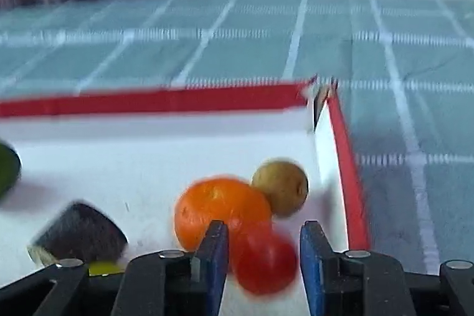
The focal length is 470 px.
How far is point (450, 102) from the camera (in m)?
0.337
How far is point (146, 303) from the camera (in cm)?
7.5
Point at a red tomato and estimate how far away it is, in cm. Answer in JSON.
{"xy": [263, 255], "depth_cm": 13.2}
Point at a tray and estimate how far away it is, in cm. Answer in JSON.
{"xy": [125, 153], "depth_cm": 29.0}
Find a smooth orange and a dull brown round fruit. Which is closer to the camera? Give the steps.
Smooth orange: pixel (225, 199), depth ≈ 20.1 cm
Dull brown round fruit: pixel (281, 179), depth ≈ 22.4 cm
Compare the depths: 20.1 < 22.4
Closer: smooth orange
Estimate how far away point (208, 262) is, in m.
0.103
